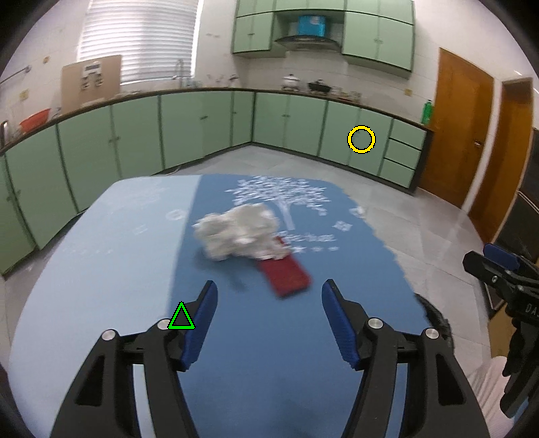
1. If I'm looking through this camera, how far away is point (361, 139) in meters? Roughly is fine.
I'd say 1.84 meters.
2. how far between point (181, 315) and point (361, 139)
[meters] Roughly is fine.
I'd say 2.24 meters.
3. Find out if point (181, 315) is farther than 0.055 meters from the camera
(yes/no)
Yes
